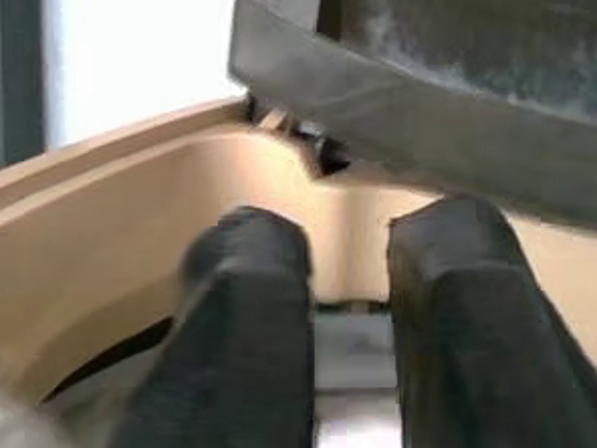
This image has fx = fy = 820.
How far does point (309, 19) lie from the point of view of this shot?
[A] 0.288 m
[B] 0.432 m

[B]

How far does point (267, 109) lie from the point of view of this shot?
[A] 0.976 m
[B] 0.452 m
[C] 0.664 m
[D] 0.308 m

[B]

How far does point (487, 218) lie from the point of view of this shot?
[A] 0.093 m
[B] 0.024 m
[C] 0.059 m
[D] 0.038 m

[A]

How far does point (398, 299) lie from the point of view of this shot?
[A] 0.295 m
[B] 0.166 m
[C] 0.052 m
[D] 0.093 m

[D]

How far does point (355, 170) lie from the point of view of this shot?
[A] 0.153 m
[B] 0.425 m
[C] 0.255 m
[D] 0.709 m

[B]

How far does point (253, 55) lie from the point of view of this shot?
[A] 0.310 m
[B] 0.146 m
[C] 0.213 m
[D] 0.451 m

[D]

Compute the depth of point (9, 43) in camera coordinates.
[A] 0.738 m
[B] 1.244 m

[A]

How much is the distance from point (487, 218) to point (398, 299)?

0.013 m

